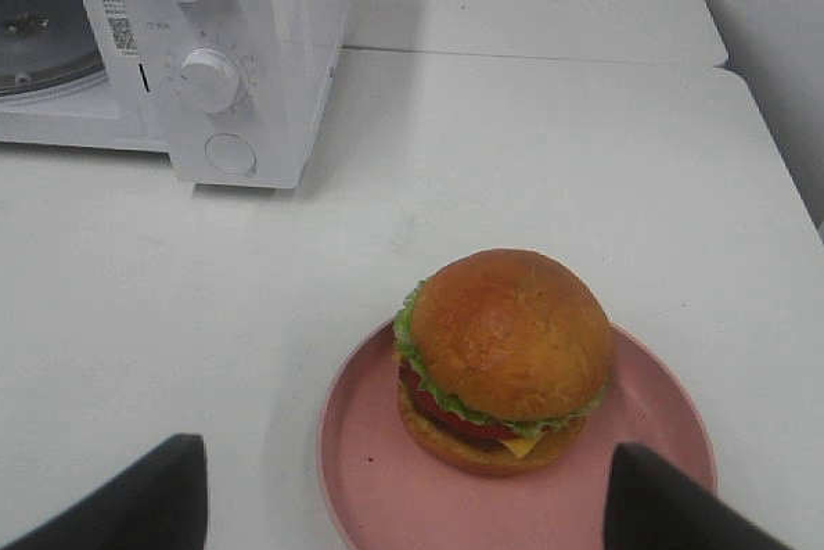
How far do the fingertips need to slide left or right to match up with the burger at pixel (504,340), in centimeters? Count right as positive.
4.7
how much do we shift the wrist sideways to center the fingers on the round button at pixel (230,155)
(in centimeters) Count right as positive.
-12.4
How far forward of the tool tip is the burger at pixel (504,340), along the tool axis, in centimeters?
20.1
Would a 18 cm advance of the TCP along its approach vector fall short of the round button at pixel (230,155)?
yes
